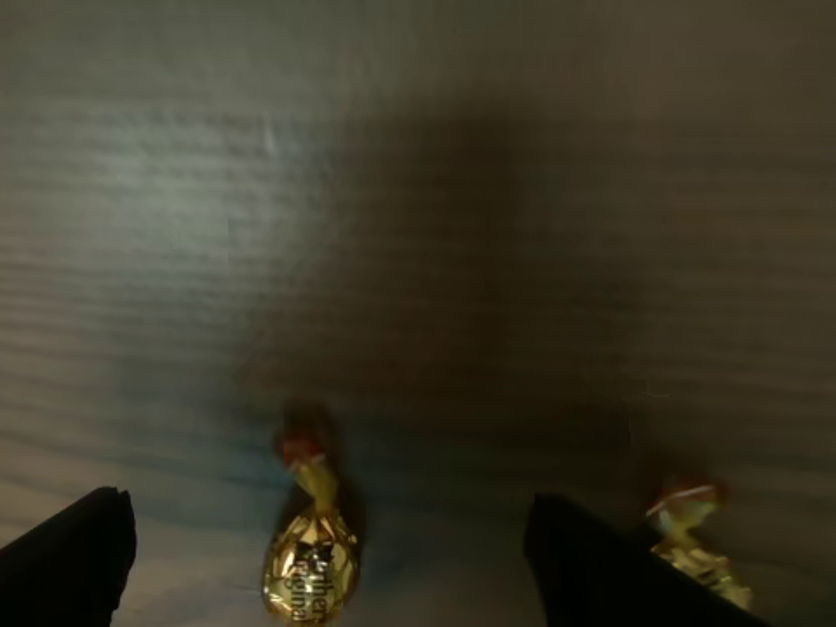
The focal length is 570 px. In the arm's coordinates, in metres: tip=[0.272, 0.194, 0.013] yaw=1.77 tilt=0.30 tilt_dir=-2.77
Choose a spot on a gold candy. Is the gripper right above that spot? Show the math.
Gold candy: at (309, 566)
Going straight down, the gripper lands at: (346, 433)
Error right in the image ≈ -0.007 m
Error up in the image ≈ -0.028 m
Image right, in the arm's axes = (cos(yaw), sin(yaw)) = (cos(1.77), sin(1.77)) = (-0.198, 0.980)
Image up, in the arm's axes = (-sin(yaw), cos(yaw)) = (-0.980, -0.198)
Move = error right × image right + error up × image up = -0.007 × (-0.198, 0.980) + (-0.028) × (-0.980, -0.198) = (0.029, -0.001) m
Target = tip + move = (0.272, 0.194) + (0.029, -0.001) = (0.301, 0.193) m
Length of the move = √(0.029² + (-0.001)²) = 0.029 m
Lined up (within 0.02 m)? 0.029 ≥ 0.02, so no
